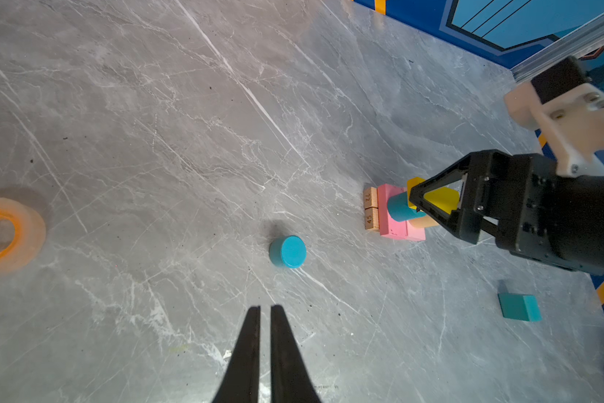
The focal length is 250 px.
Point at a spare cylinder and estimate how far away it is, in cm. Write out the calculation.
Pixel: (288, 251)
Edges: (268, 252), (306, 252)
Span in pixels = 306 - 268 = 38 px
Physical span ≈ 3.8 cm
Depth = focal length · physical span / span in pixels = 250 · 3.8 / 38 = 25.0 cm
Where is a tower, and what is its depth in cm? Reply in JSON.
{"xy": [394, 226], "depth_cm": 29.1}
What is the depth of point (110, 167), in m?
0.230
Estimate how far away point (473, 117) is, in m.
0.487
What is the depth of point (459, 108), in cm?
47.8
